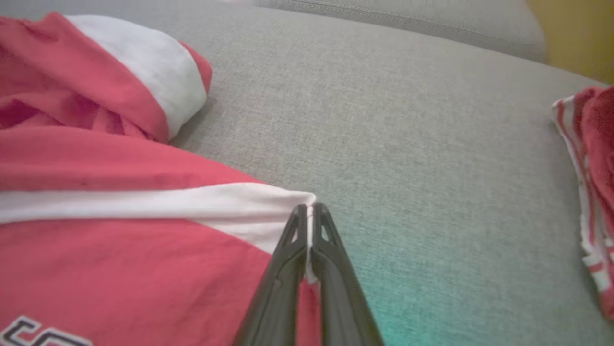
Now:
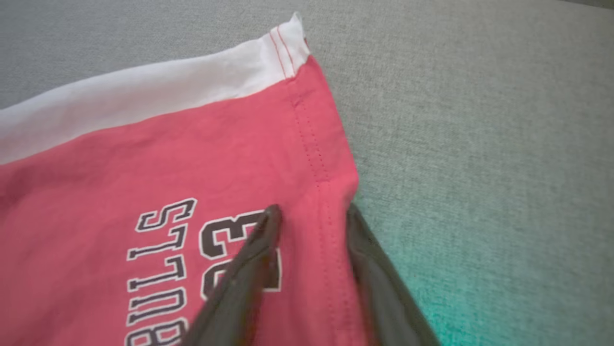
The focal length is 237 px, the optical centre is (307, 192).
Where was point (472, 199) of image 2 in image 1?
[423, 112]
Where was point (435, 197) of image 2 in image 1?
[402, 109]
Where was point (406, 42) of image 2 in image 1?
[380, 46]
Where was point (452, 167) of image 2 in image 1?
[410, 98]
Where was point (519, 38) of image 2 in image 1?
[445, 52]
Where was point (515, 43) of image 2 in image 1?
[442, 54]
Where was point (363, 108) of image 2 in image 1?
[358, 70]
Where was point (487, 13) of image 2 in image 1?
[426, 40]
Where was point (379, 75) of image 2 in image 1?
[366, 57]
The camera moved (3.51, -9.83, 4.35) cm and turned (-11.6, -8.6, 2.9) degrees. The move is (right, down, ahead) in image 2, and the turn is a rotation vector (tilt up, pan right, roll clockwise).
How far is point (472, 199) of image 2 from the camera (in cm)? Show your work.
Match in image 1: (423, 112)
Lens distortion: small
Without the rotation = (423, 112) rotated by (11.6, 8.6, -2.9) degrees = (480, 34)
Disparity in y = 34 − 199 = -165 px
Pixels from centre = 34 − 192 = -158 px
Depth = (focal length × move down − pixels from centre × move ahead) / disparity = (237 × (-9.83) − (-158) × 4.35) / (-165) = (-2329.71 − (-687.3)) / (-165) = -1642.41 / (-165) = 10.0 cm
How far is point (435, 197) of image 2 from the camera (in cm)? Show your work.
Match in image 1: (402, 109)
Lens distortion: small
Without the rotation = (402, 109) rotated by (11.6, 8.6, -2.9) degrees = (453, 33)
Disparity in y = 33 − 197 = -164 px
Pixels from centre = 33 − 192 = -159 px
Depth = (focal length × move down − pixels from centre × move ahead) / disparity = (237 × (-9.83) − (-159) × 4.35) / (-164) = (-2329.71 − (-691.65)) / (-164) = -1638.06 / (-164) = 10.0 cm
